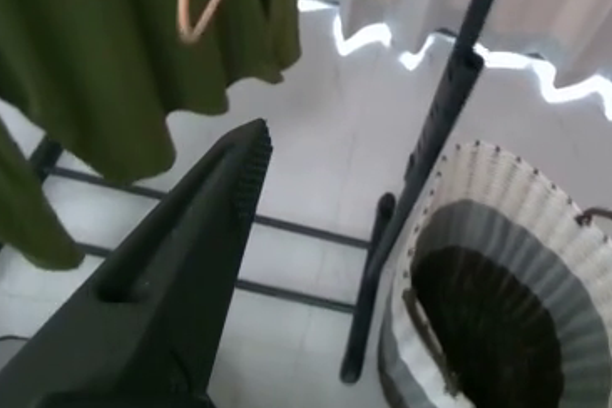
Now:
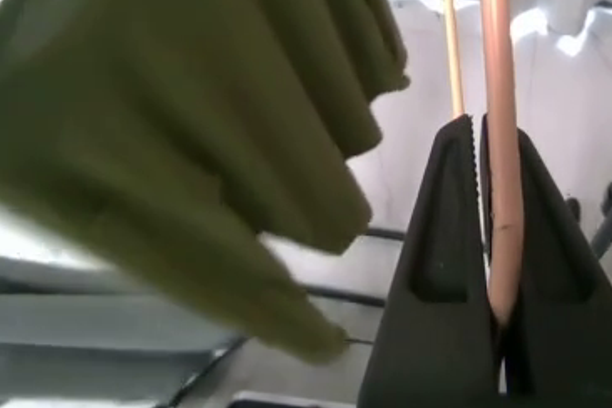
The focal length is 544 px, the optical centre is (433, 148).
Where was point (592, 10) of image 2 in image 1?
[432, 34]
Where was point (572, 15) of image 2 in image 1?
[413, 33]
